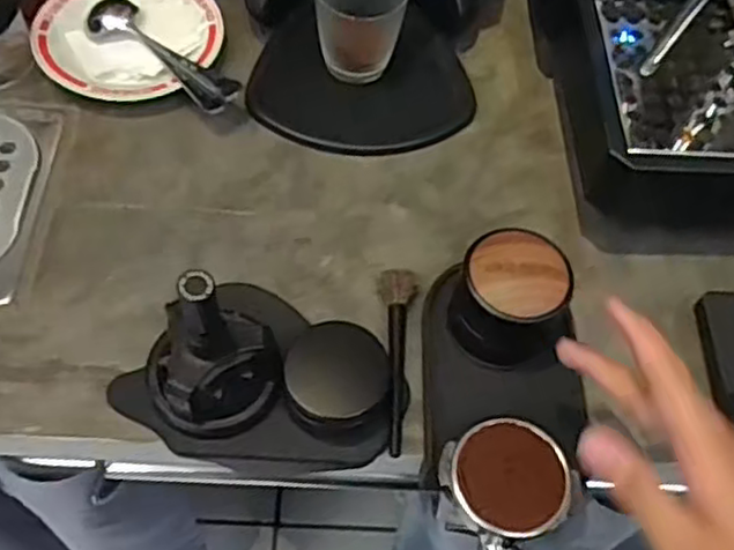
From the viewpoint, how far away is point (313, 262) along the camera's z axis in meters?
0.540

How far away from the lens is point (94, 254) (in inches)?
20.68

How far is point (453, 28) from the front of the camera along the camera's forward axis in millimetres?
623

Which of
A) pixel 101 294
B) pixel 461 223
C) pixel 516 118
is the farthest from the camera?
pixel 516 118

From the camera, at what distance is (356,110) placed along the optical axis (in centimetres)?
64.1

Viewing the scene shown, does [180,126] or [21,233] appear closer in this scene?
[21,233]

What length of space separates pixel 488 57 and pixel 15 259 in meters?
0.399

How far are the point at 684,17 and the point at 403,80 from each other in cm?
23.8

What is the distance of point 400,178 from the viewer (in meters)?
0.583

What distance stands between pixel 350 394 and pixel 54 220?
0.240m

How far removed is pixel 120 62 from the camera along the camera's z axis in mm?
600

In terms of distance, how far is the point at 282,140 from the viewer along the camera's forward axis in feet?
1.929

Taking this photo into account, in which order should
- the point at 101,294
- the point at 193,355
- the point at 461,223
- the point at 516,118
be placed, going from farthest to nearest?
the point at 516,118 > the point at 461,223 > the point at 101,294 > the point at 193,355

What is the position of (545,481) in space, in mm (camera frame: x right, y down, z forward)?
(99, 115, 438)

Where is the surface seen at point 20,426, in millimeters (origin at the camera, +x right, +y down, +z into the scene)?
(-208, 91, 472)

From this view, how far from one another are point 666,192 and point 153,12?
1.352 feet

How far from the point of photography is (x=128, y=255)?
0.527 meters

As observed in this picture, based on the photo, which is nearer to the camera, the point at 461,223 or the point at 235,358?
the point at 235,358

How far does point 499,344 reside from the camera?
0.496 m

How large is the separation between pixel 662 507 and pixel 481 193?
28.8cm

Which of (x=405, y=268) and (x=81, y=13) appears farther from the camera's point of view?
(x=81, y=13)

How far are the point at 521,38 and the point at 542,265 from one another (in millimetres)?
292

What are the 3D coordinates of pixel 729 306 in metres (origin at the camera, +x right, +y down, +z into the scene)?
(0.237, 0.021, 0.514)
